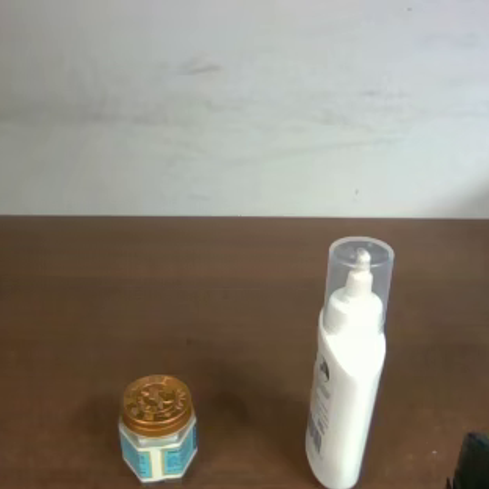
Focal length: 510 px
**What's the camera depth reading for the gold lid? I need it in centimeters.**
about 27.4 centimeters

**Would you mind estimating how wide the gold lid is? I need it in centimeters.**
about 3.8 centimeters

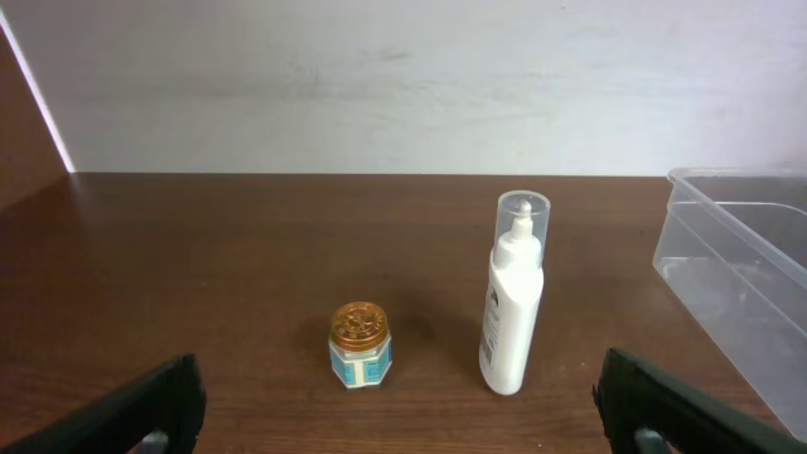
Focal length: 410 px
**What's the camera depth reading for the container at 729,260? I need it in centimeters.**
about 31.1 centimeters

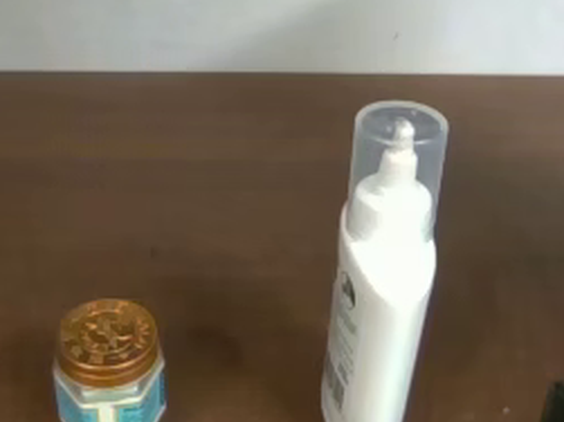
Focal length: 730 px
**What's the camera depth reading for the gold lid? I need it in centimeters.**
about 27.3 centimeters

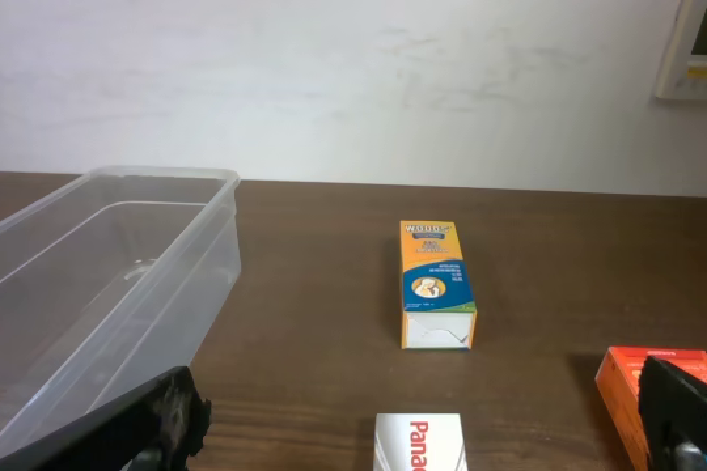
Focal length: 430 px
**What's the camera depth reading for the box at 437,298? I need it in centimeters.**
about 33.4 centimeters

